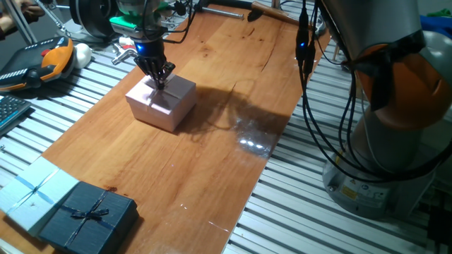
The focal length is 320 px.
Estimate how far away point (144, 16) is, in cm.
78.3
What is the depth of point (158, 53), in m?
0.856
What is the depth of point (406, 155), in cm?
65.0
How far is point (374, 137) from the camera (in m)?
0.668
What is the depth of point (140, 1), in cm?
73.6
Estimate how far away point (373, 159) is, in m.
0.665
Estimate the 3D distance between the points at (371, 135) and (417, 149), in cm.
8.9
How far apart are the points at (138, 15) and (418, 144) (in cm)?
67.2
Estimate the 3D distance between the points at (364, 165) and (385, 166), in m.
0.042
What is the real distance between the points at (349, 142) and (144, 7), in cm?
55.6
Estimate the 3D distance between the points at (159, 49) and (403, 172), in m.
0.643
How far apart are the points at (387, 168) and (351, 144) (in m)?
0.085
